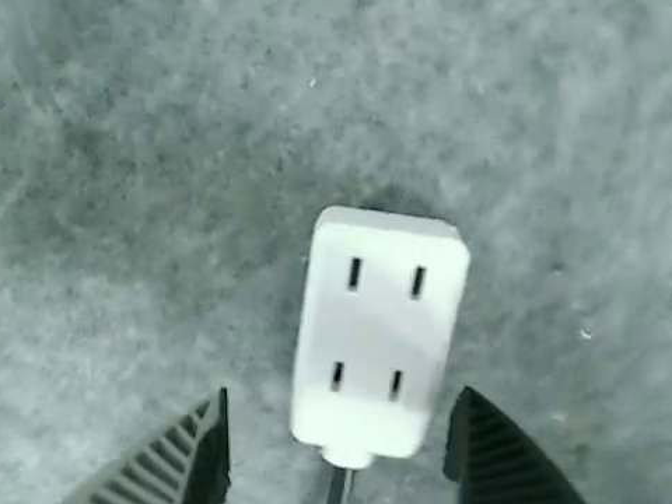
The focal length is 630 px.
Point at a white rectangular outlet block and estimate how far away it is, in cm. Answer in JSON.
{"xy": [377, 336], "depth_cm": 12.0}
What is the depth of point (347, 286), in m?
0.12
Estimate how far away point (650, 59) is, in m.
0.12
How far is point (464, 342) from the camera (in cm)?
13.5
